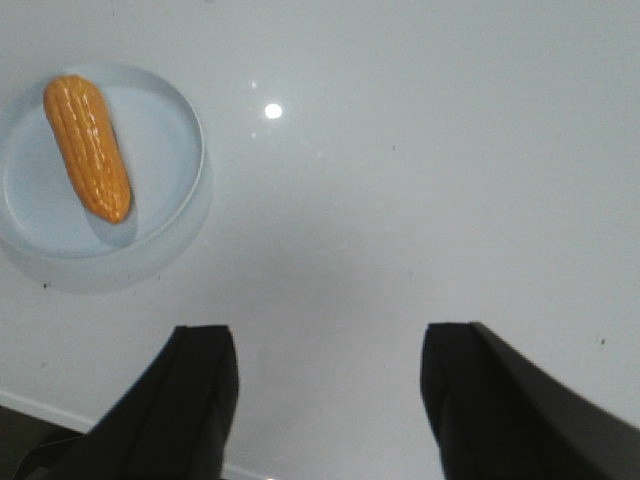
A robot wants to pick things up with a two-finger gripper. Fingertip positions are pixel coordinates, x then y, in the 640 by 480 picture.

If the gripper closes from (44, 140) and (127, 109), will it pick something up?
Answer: Yes

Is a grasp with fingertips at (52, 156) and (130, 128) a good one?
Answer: Yes

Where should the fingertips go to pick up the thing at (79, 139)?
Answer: [[59, 172], [134, 145]]

